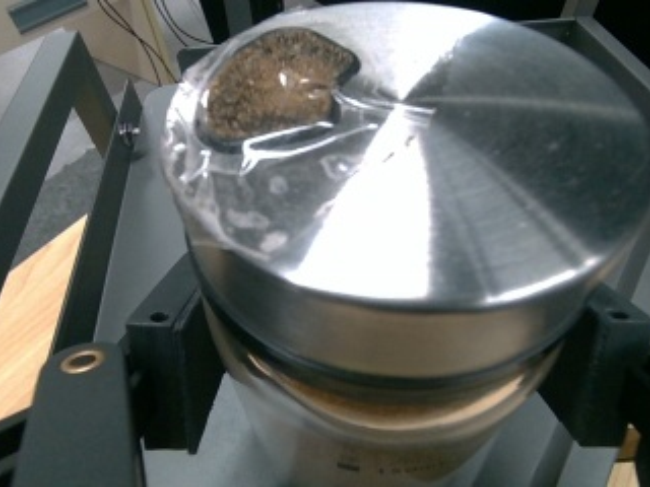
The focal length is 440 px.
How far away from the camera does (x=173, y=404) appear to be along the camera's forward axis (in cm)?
7.2

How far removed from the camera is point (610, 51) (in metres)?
0.270

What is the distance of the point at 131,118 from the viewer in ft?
0.781

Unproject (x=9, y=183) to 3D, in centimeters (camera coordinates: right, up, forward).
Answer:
(-11.3, 2.1, 15.5)

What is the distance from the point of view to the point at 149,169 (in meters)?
0.237

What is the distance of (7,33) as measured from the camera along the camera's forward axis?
3.860ft

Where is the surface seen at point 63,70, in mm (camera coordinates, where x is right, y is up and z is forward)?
(-116, 77, 194)

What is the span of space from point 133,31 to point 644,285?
156.4cm

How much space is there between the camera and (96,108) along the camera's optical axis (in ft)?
0.710

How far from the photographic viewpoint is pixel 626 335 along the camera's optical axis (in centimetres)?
6.9

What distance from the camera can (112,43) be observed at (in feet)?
4.825

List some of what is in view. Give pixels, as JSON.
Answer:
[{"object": "shiny metal lid", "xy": [419, 191]}]
